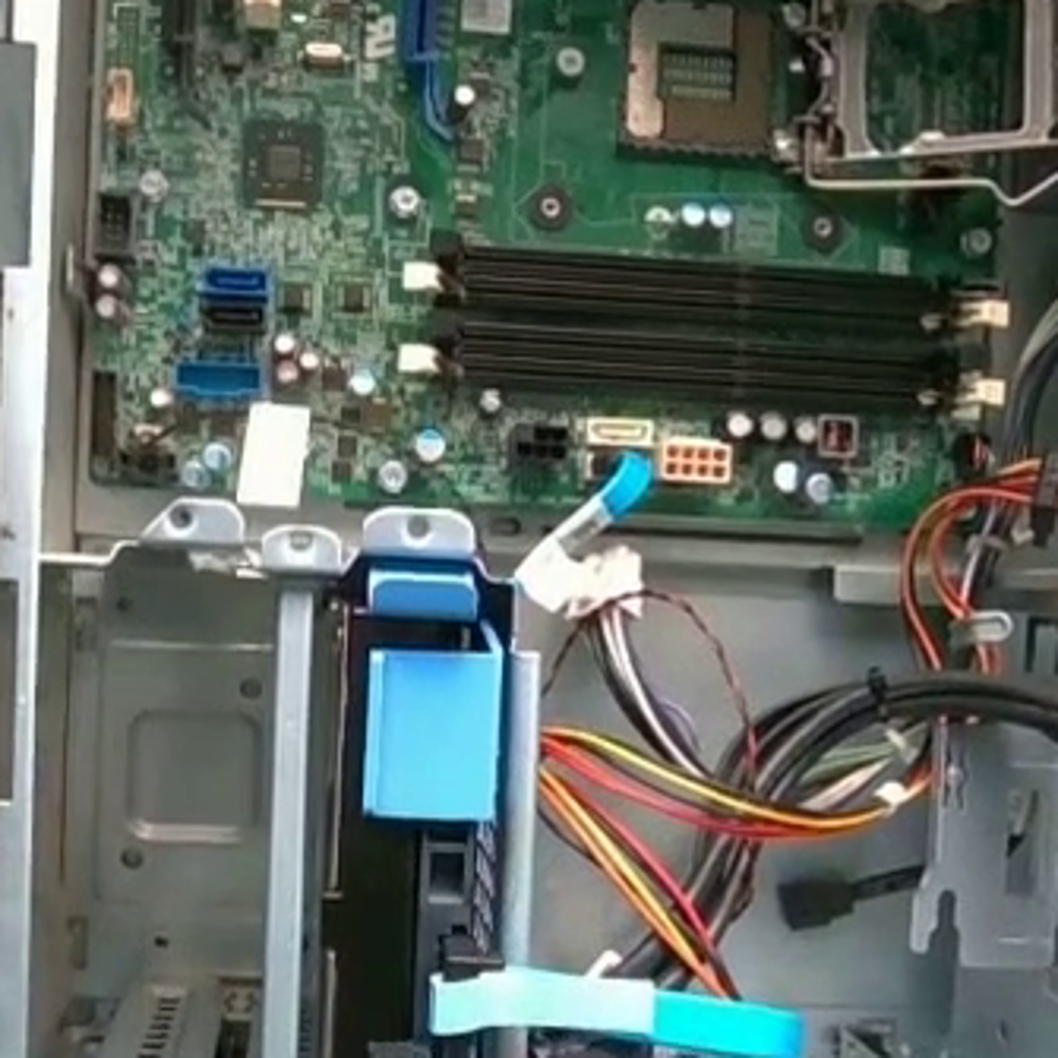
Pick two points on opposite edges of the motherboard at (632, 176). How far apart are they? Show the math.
Actual span ≈ 24.1 cm
Edges: (99, 150), (995, 194)
Span in pixels = √((995 - 99)² + (194 - 150)²) = 897 px
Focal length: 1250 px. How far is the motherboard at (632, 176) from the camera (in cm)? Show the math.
Depth = focal length · actual span / span in pixels = 1250 · 24.1 / 897 = 33.6 cm
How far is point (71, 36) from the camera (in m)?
0.302
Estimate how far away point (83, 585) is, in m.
0.340
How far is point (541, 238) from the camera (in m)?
0.331
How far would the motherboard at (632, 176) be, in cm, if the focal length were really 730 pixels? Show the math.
Depth = focal length · actual span / span in pixels = 730 · 24.1 / 897 = 19.6 cm
